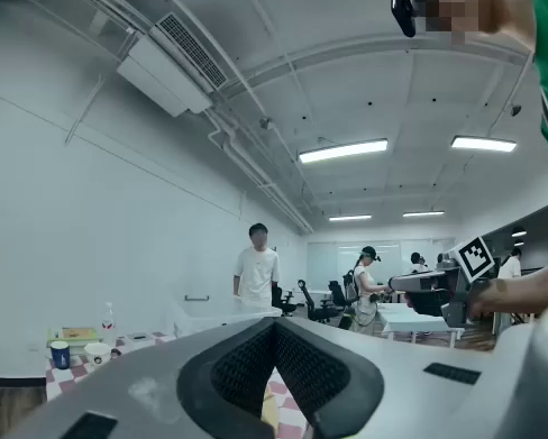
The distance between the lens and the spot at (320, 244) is 5.67 meters.
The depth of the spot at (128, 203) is 1.35 meters.
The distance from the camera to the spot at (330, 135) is 2.87 meters.
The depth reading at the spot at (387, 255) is 4.71 meters.
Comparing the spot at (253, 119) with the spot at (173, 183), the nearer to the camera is the spot at (173, 183).
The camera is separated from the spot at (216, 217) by 2.49 meters.
